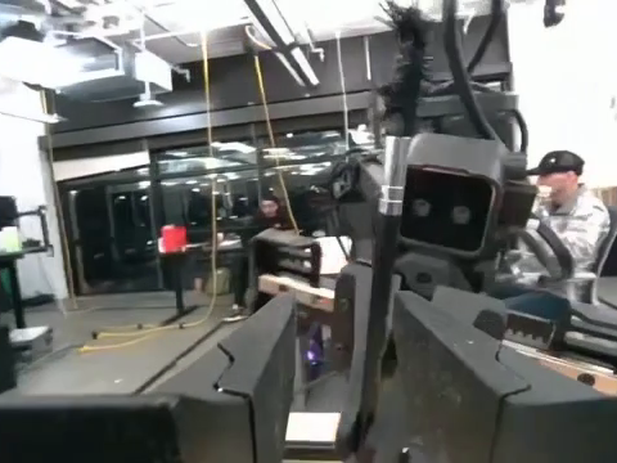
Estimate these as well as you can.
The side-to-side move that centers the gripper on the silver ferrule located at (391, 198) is 0.8 in to the right.
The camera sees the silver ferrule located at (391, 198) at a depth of 6.6 in.
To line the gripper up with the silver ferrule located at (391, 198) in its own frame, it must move 0.5 in up.
